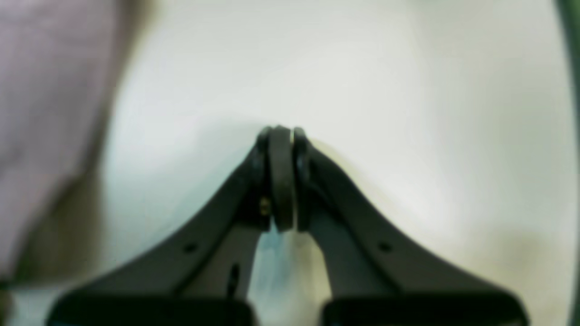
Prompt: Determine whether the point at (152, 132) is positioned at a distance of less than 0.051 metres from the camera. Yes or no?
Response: No

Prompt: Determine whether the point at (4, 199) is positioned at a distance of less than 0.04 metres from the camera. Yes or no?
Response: No

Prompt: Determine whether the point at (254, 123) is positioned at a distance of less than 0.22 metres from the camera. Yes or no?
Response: Yes

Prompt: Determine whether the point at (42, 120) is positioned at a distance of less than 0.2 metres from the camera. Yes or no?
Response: Yes

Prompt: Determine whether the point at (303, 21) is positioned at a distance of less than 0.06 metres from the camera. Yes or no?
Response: No

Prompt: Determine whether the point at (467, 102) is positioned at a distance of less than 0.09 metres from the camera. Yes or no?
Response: No

